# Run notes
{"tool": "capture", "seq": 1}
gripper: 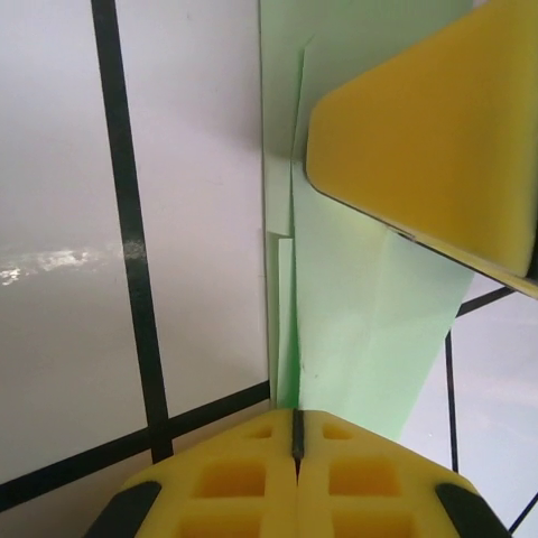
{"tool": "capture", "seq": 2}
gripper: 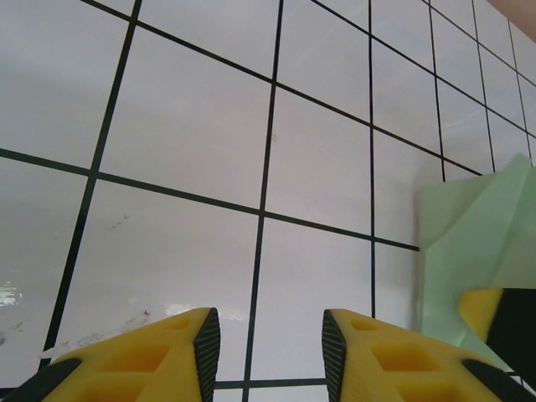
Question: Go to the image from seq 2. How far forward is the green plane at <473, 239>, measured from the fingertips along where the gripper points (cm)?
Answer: 17.0cm.

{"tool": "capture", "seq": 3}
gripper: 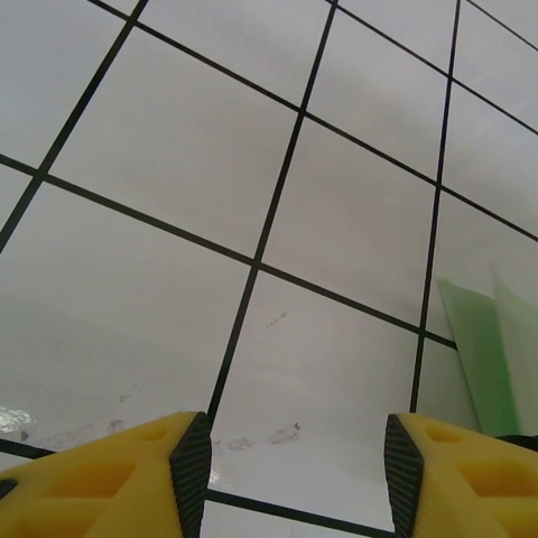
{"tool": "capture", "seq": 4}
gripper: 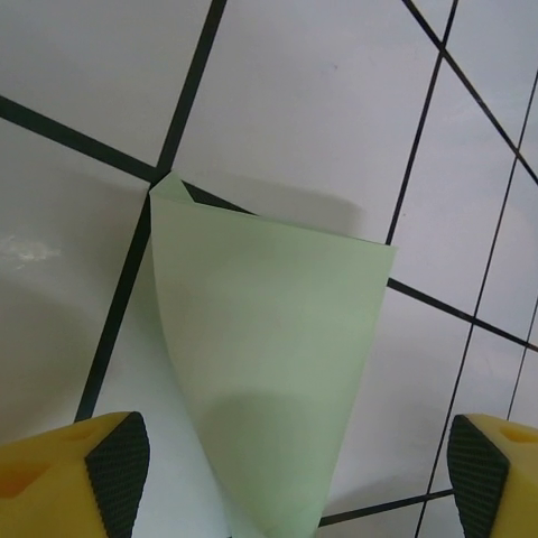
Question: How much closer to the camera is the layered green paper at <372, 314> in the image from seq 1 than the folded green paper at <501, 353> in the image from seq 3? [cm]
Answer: 14.3cm.

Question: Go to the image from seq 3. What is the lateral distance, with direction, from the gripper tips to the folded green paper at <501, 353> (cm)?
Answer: Right: 12.2cm.

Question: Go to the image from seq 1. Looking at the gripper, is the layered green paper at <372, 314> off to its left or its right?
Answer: Right.

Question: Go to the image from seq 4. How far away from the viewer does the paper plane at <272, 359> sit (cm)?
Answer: 13.4cm.

